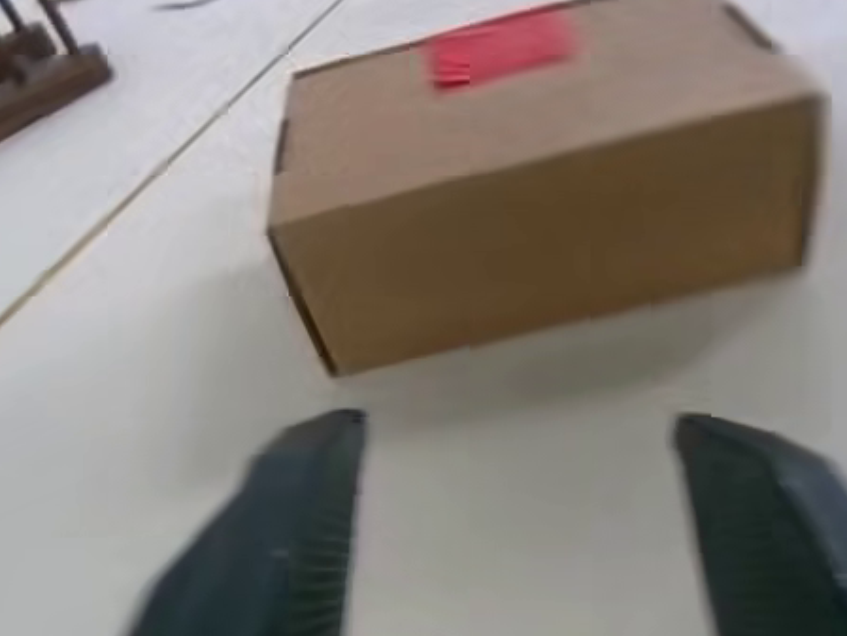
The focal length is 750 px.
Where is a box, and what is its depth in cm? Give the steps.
Position in the image: (606, 151)
Edges: (270, 237), (823, 99)
Span in pixels = √((823 − 270)² + (237 − 99)²) = 570 px
Physical span ≈ 13.1 cm
Depth = focal length × physical span ÷ span in pixels = 750 × 13.1 ÷ 570 = 17.2 cm
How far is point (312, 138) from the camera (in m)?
0.204
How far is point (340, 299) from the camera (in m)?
0.189
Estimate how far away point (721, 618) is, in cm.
8.8
